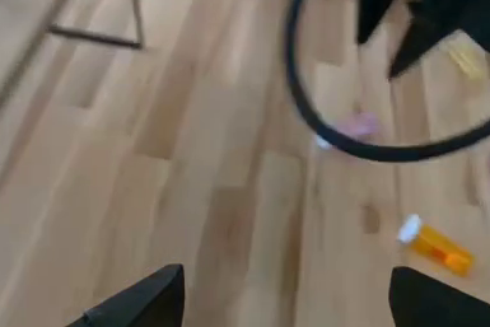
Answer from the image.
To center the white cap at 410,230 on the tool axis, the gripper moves 0.127 m to the right and 0.086 m down.
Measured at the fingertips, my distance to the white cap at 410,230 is 0.294 m.
